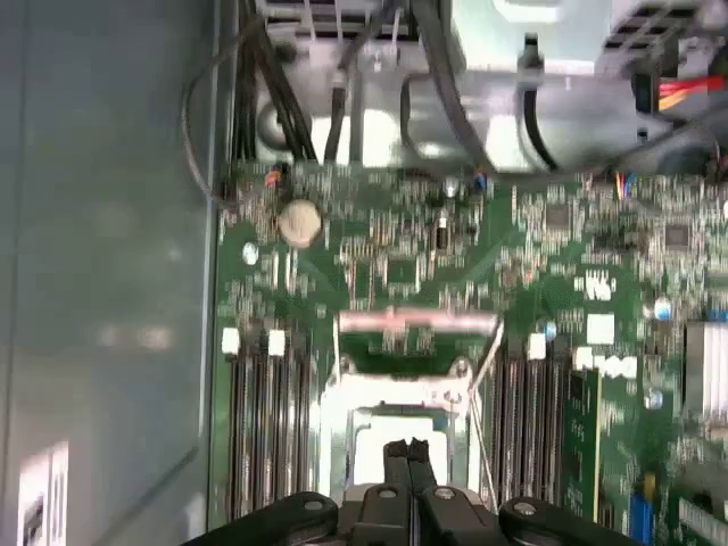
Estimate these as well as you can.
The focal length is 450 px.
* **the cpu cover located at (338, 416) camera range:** 8.4 inches
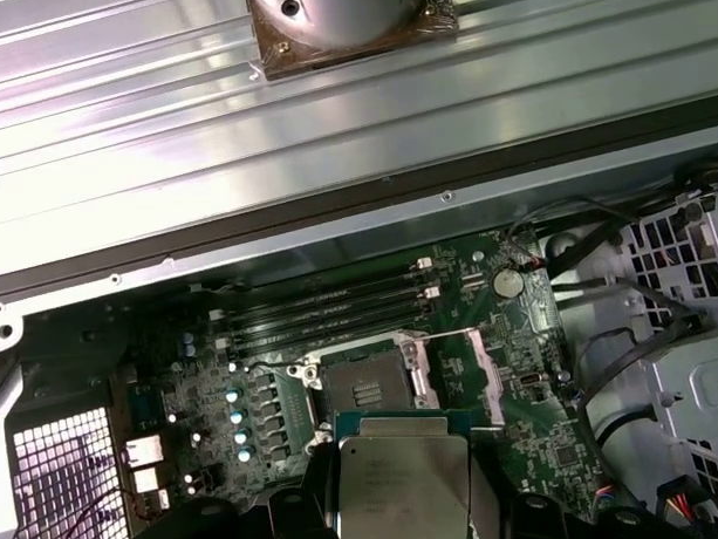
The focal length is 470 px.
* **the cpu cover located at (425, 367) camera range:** 12.3 inches
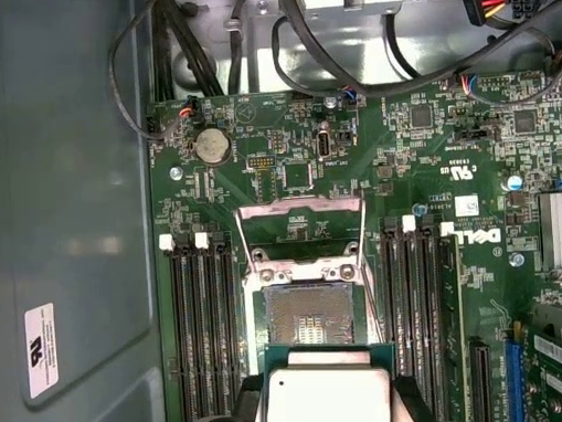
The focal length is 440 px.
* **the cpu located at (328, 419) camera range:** 5.7 inches
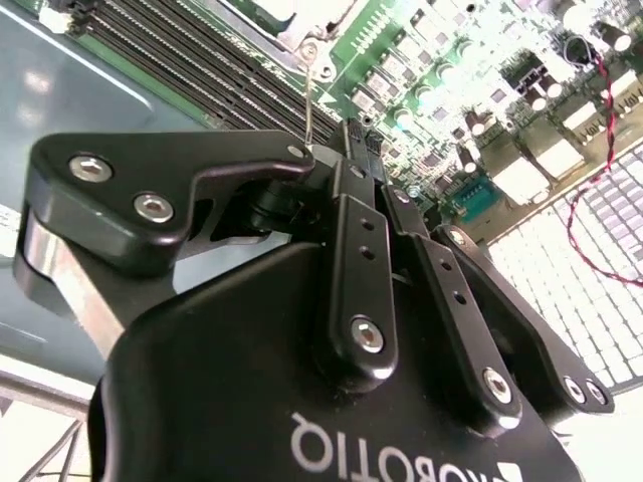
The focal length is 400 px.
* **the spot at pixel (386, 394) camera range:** 2.8 inches
